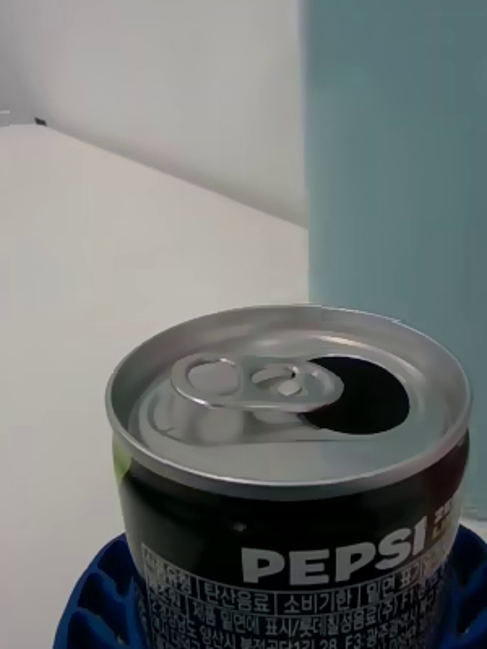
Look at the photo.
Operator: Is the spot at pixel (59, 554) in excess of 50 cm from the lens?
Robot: no
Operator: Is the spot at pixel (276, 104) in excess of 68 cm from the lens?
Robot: no
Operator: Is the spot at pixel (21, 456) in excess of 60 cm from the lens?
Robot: no
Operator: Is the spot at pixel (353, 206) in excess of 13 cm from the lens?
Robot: yes
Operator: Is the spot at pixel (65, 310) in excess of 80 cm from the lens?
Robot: no
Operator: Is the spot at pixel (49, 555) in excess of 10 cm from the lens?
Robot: yes
